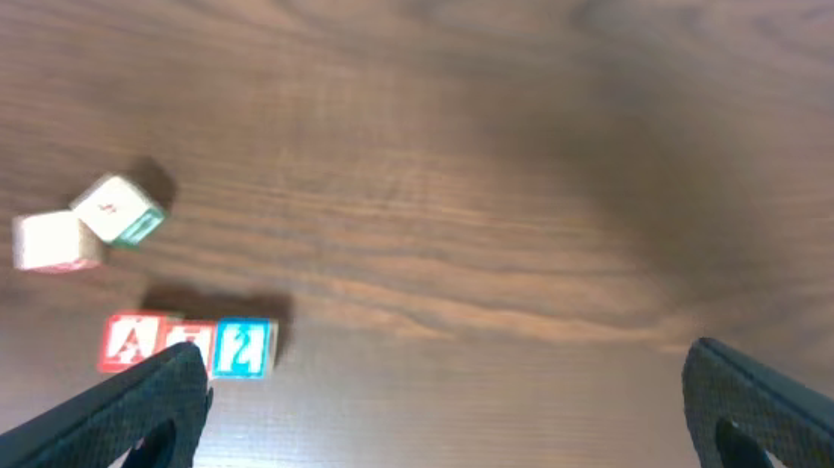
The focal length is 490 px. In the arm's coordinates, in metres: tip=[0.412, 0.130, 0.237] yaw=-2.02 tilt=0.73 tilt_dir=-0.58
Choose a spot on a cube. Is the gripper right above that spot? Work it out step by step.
Cube: at (114, 208)
Going straight down, the gripper lands at: (399, 355)
Error right in the image ≈ -0.175 m
Error up in the image ≈ 0.084 m
Image right, in the arm's axes = (cos(yaw), sin(yaw)) = (cos(-2.02), sin(-2.02)) = (-0.434, -0.901)
Image up, in the arm's axes = (-sin(yaw), cos(yaw)) = (0.901, -0.434)
Move = error right · image right + error up · image up = -0.175 · (-0.434, -0.901) + 0.084 · (0.901, -0.434) = (0.152, 0.121) m
Goal = tip + move = (0.412, 0.130) + (0.152, 0.121) = (0.564, 0.251) m
Length of the move = √(0.152² + 0.121²) = 0.194 m
Lined up (within 0.02 m)? 0.194 ≥ 0.02, so no
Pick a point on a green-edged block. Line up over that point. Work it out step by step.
Green-edged block: at (141, 229)
Going straight down, the gripper lands at: (399, 355)
Error right in the image ≈ -0.166 m
Error up in the image ≈ 0.075 m
Image right, in the arm's axes = (cos(yaw), sin(yaw)) = (cos(-2.02), sin(-2.02)) = (-0.434, -0.901)
Image up, in the arm's axes = (-sin(yaw), cos(yaw)) = (0.901, -0.434)
Move = error right · image right + error up · image up = -0.166 · (-0.434, -0.901) + 0.075 · (0.901, -0.434) = (0.140, 0.117) m
Goal = tip + move = (0.412, 0.130) + (0.140, 0.117) = (0.552, 0.247) m
Length of the move = √(0.140² + 0.117²) = 0.182 m
Already lined up (within 0.02 m)? 0.182 ≥ 0.02, so no
